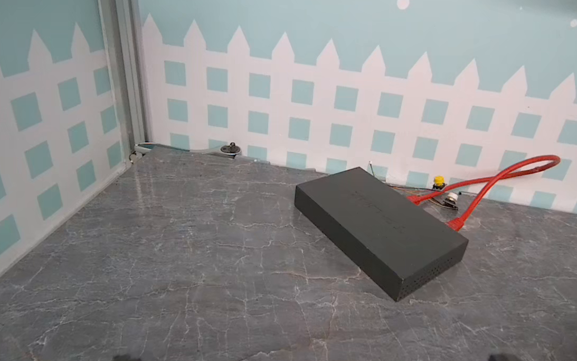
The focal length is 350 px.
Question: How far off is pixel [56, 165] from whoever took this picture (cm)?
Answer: It's about 41.0 centimeters away.

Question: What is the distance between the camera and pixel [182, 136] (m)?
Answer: That's 0.537 meters.

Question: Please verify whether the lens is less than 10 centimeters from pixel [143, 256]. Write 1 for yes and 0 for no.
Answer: 0

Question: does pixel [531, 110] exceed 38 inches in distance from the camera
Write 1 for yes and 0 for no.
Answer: 0

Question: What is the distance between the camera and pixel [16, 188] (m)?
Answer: Close to 0.366 meters.

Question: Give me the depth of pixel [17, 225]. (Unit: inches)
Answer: 14.7 inches from the camera.

